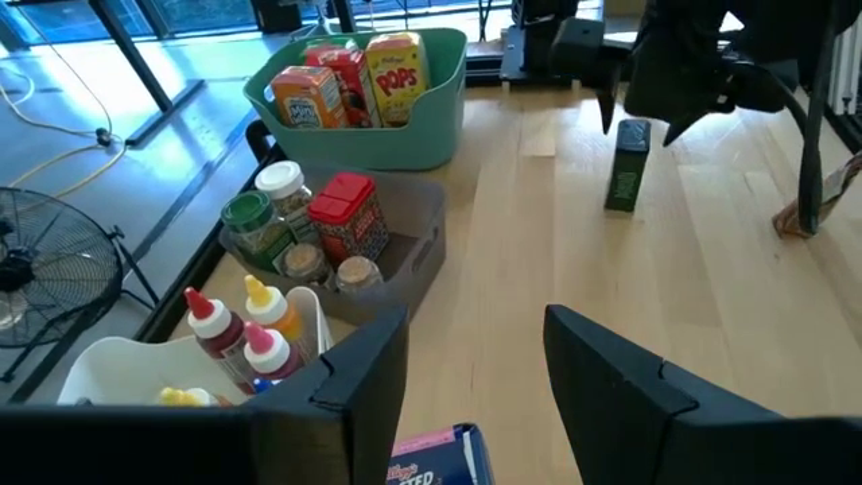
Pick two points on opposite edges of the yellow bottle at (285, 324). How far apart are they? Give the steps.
Actual size ≈ 7.4 cm
Endpoints: (245, 284), (310, 349)
Apparent size = √((310 - 245)² + (349 - 284)²) = 92 px
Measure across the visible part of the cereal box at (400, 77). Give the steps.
Actual size ≈ 7.6 cm
Endpoints: (374, 83), (428, 72)
Apparent size = √((428 - 374)² + (83 - 72)²) = 55 px
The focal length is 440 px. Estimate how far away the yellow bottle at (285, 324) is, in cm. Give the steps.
Distance = focal length · actual size / apparent size = 440 · 7.4 / 92 = 35.4 cm
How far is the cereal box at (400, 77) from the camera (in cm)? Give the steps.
Distance = focal length · actual size / apparent size = 440 · 7.6 / 55 = 60.8 cm
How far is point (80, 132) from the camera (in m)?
2.701
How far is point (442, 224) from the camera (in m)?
0.425
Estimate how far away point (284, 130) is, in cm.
55.5
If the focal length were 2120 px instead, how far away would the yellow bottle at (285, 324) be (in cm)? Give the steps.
Distance = focal length · actual size / apparent size = 2120 · 7.4 / 92 = 170.5 cm
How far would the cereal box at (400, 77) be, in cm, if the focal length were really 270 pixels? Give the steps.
Distance = focal length · actual size / apparent size = 270 · 7.6 / 55 = 37.3 cm
